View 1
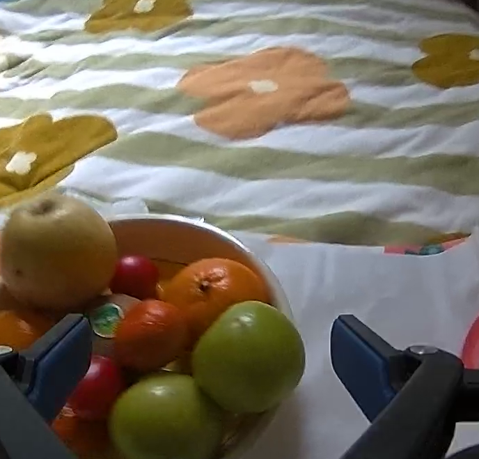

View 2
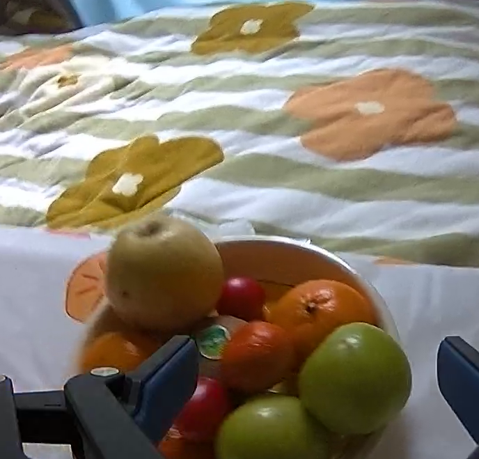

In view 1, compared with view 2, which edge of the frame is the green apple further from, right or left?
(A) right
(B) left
A

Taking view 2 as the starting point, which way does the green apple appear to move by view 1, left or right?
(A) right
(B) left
B

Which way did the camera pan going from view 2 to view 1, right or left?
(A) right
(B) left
A

